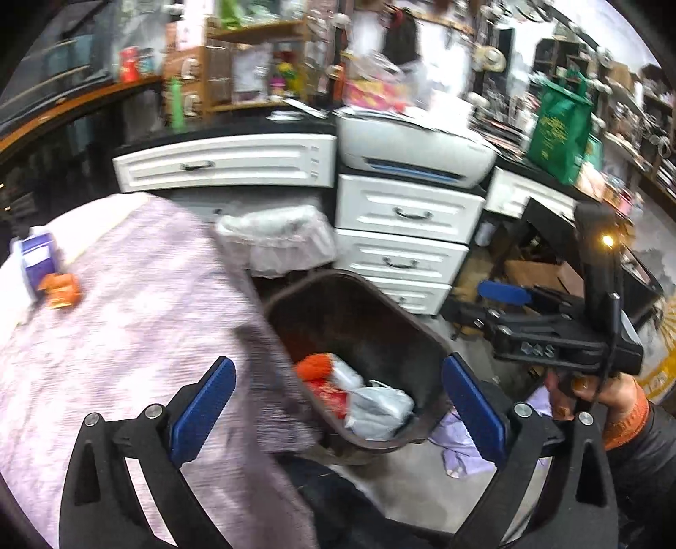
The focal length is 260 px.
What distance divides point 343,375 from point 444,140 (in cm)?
61.2

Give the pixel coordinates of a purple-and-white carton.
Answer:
[36, 264]

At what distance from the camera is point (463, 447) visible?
0.622m

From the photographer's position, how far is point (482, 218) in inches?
28.30

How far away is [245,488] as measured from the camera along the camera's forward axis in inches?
4.09

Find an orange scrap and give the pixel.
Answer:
(61, 289)

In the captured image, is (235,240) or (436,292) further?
(436,292)

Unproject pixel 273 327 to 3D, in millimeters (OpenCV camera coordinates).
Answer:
(-111, 76, 428)

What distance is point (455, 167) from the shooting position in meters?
0.580

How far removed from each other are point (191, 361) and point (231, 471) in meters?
0.078

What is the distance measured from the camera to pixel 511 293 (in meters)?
0.213

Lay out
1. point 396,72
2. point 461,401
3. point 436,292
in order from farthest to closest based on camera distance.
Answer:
point 436,292, point 396,72, point 461,401

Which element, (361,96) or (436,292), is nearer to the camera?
(361,96)

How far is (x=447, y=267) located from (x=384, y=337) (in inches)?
19.63

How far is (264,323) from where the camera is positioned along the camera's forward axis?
0.709 feet

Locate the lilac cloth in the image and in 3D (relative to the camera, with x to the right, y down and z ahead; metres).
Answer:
(127, 321), at (-0.176, 0.032, 0.162)

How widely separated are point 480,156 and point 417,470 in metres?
0.948

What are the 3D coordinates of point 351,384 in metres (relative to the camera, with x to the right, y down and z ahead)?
(0.031, 0.233, 0.566)

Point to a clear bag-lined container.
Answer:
[279,241]

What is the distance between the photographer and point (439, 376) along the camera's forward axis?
1.246 feet

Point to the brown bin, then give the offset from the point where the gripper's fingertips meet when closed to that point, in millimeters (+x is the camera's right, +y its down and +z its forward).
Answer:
(359,313), offset (42, 23, 370)

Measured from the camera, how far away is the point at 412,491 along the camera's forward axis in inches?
23.68
